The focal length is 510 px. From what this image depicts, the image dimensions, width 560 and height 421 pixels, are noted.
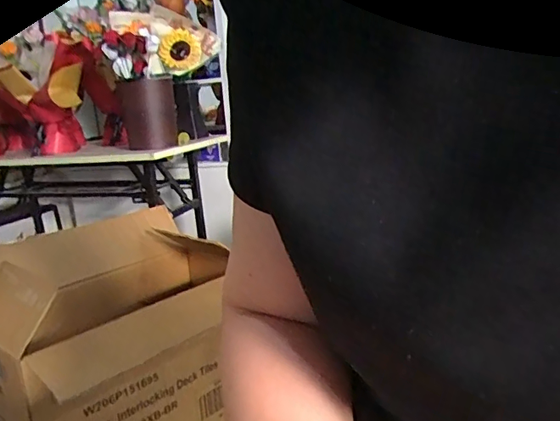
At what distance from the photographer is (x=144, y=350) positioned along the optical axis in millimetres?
1053

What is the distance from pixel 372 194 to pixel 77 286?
1.223m

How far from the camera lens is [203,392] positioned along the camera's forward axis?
1331 millimetres

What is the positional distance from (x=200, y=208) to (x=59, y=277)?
0.945m

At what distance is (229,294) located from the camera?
373 millimetres

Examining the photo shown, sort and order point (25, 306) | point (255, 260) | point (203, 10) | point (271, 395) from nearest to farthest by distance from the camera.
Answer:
point (271, 395) → point (255, 260) → point (25, 306) → point (203, 10)

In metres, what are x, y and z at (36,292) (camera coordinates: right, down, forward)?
(-0.545, 0.183, 1.135)

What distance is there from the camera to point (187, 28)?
1.775 meters

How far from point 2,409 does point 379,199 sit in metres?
1.144

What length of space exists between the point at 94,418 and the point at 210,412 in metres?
0.329

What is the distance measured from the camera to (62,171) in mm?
2332

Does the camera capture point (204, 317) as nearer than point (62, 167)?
Yes

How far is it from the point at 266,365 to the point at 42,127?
1.829 metres

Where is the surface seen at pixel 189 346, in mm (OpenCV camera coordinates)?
(-232, 350, 1302)

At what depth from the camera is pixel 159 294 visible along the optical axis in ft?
5.257

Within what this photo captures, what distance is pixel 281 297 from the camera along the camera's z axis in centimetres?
33.7

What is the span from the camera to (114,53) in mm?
1698

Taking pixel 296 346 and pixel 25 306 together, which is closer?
pixel 296 346

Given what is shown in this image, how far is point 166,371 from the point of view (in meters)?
1.248

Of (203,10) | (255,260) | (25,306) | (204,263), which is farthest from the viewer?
(203,10)

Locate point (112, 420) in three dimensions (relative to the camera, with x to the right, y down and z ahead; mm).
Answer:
(-378, 474, 1142)

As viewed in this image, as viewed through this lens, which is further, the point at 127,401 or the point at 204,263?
the point at 204,263

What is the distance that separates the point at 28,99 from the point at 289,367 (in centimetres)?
181.9
